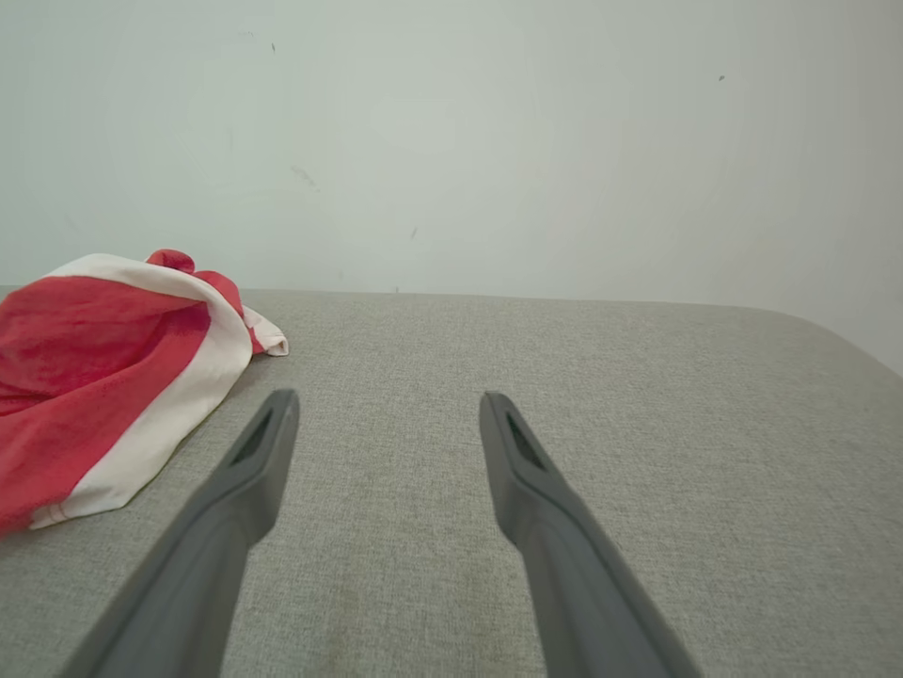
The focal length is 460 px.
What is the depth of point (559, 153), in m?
0.604
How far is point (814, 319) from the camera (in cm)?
66.4
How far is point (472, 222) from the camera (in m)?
0.664
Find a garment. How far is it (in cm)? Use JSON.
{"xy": [76, 385], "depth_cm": 21.8}
